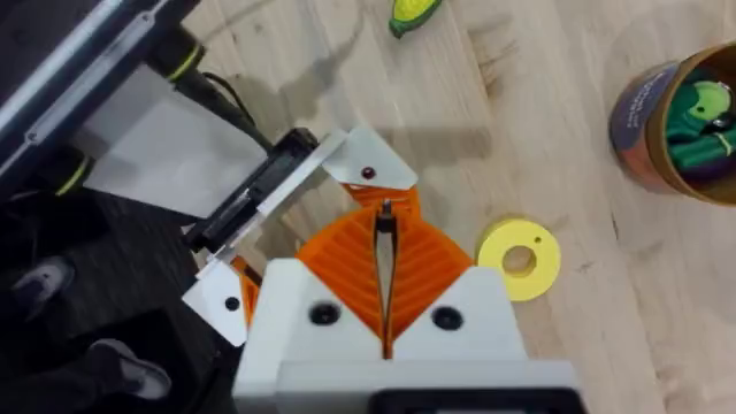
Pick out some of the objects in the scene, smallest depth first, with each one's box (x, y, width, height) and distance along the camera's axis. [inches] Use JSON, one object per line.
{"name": "cardboard cylinder container", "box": [610, 43, 126, 163], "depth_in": 15.0}
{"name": "green and yellow toy", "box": [666, 80, 65, 63], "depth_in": 15.2}
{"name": "green toy", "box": [666, 70, 70, 101], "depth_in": 15.3}
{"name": "yellow ring", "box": [477, 218, 84, 83], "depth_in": 17.5}

